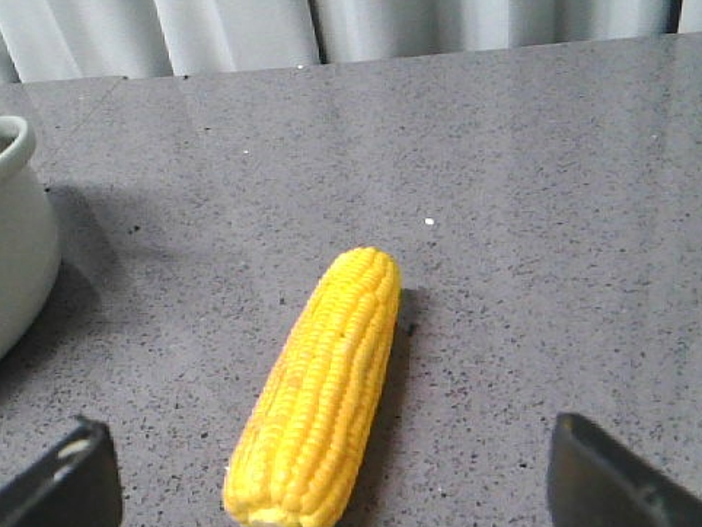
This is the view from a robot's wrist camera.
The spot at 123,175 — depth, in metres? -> 0.563 metres from the camera.
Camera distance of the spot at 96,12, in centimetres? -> Somewhere near 68.1 centimetres.
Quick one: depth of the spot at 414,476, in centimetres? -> The spot at 414,476 sits about 30.8 centimetres away.
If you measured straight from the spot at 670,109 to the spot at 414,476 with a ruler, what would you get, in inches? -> roughly 13.3 inches
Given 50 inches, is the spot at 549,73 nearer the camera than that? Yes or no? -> yes
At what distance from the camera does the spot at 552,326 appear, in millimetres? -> Around 364 millimetres.
